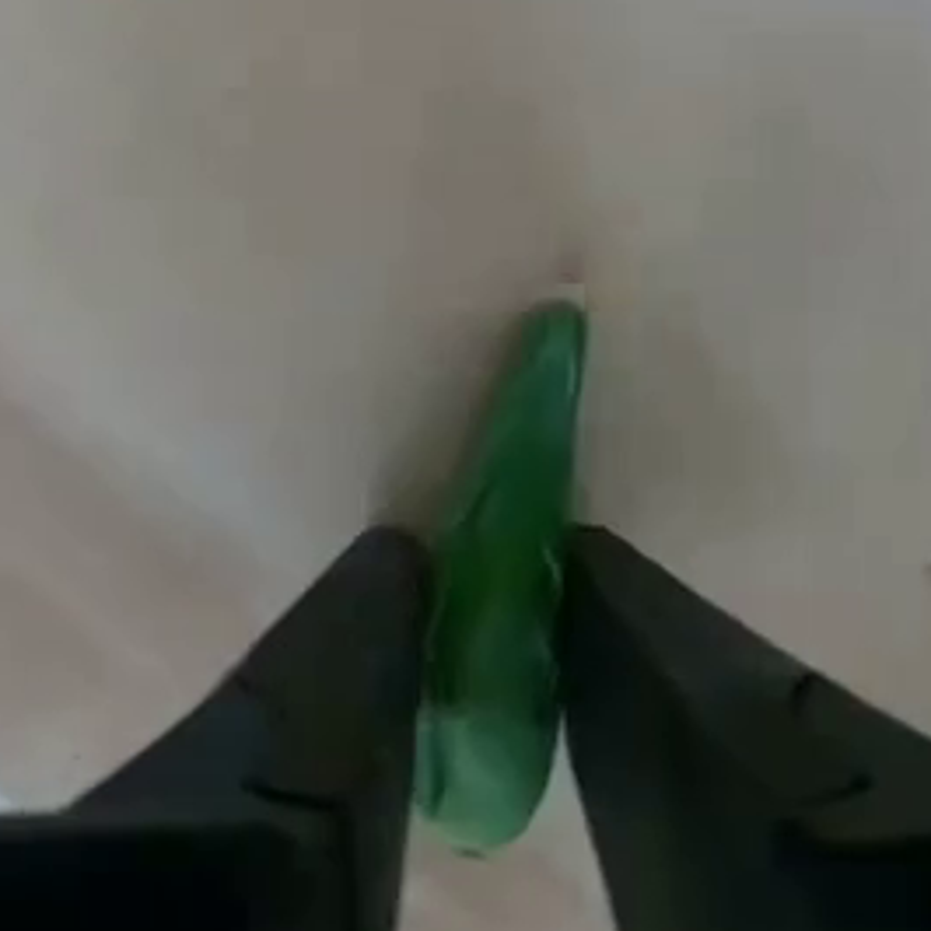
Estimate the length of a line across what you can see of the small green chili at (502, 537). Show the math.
Actual size ≈ 4.8 cm
Edges: (478, 852), (518, 329)
Size in the image = √((518 − 478)² + (852 − 329)²) = 525 px
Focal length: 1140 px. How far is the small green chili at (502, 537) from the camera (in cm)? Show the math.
Depth = focal length × actual size ÷ size in the image = 1140 × 4.8 ÷ 525 = 10.4 cm
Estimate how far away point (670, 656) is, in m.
0.077
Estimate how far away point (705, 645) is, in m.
0.079
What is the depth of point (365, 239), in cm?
9.5
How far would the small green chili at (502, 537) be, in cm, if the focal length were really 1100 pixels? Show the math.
Depth = focal length × actual size ÷ size in the image = 1100 × 4.8 ÷ 525 = 10.1 cm
